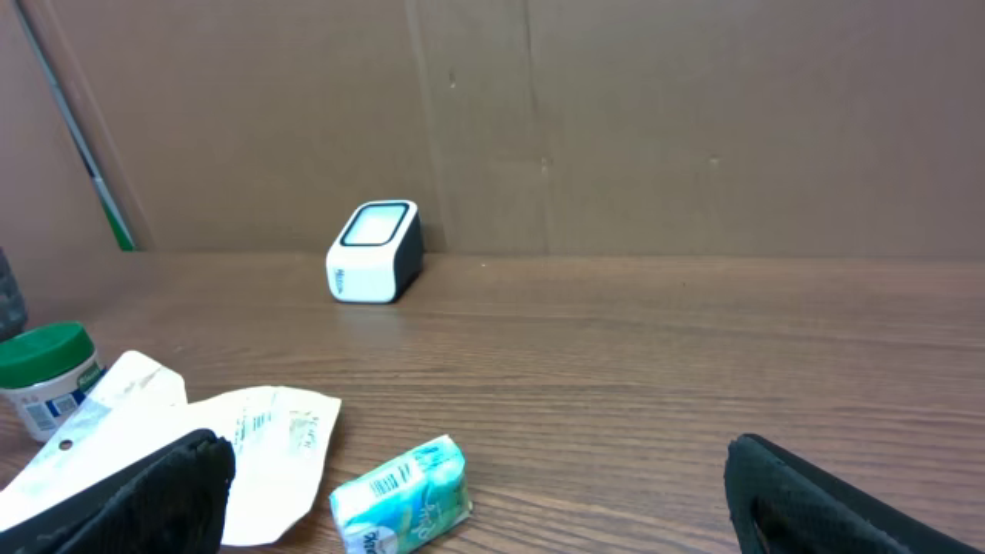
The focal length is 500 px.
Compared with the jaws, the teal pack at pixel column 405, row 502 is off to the left.
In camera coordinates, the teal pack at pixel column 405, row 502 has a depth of 26.9 cm.
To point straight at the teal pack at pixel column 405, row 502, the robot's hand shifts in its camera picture down.
